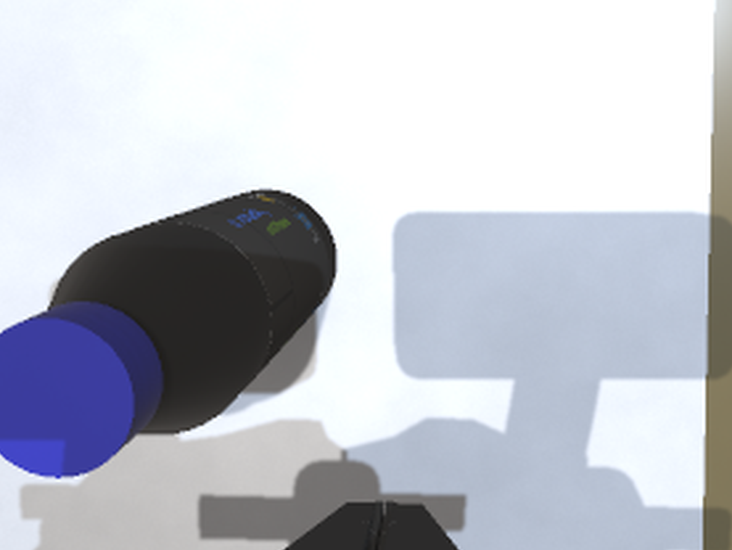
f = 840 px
<question>Please report the distance between the lens and the surface at (x=587, y=382). Reply in plain English.</question>
<answer>Its depth is about 29 centimetres.</answer>
<question>Order the surface at (x=218, y=167) and the bottle located at (x=154, y=331) by distance to the camera: which is closest? Reply in plain English.</question>
<answer>The bottle located at (x=154, y=331), by the look of it.</answer>
<question>How far is the surface at (x=183, y=360) from where the picture was taken? Reply in plain English.</question>
<answer>18 centimetres from the camera.</answer>
<question>The surface at (x=585, y=234) — depth? Reply in plain English.</question>
<answer>I'd say 28 centimetres.</answer>
<question>Need to know if the surface at (x=249, y=257) is further from the camera than the surface at (x=476, y=292).</question>
<answer>no</answer>
<question>How far into the scene is the surface at (x=215, y=231), counting from the camera? Reply in plain English.</question>
<answer>Around 21 centimetres.</answer>
<question>What's the as-the-crow-flies distance from the bottle located at (x=154, y=331) to the surface at (x=183, y=360)? Reply in plain English.</question>
<answer>It comes to 1 centimetre.</answer>
<question>Tell me the distance between the surface at (x=215, y=231) and the surface at (x=476, y=292). Reply in plain English.</question>
<answer>Roughly 11 centimetres.</answer>
